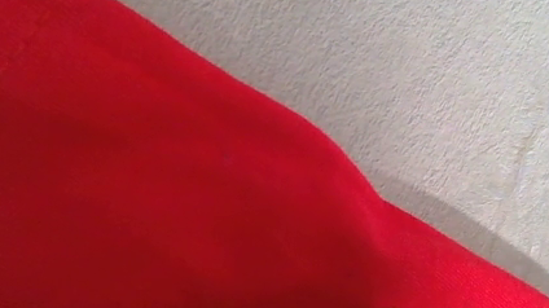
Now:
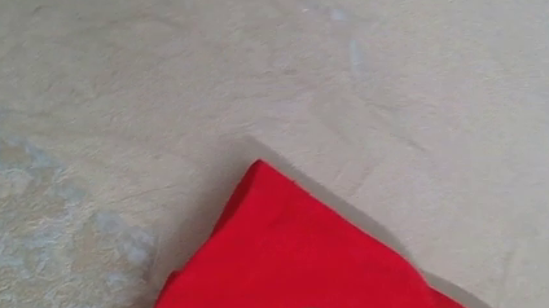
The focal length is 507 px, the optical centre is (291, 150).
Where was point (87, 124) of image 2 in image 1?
out of view
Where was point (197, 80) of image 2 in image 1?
out of view
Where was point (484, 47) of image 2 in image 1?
out of view
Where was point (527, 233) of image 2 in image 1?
out of view
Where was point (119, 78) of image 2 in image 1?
out of view
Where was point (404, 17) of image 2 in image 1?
out of view
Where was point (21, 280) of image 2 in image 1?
out of view
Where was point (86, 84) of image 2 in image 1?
out of view
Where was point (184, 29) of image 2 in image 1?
out of view
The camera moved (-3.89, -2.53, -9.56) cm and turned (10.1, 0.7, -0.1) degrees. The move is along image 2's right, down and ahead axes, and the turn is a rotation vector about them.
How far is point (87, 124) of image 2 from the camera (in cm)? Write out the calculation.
In image 1: out of view, so can't triangulate
Estimated depth ≈ 14.8 cm
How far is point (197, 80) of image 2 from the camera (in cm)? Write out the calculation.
In image 1: out of view, so can't triangulate
Estimated depth ≈ 16.1 cm
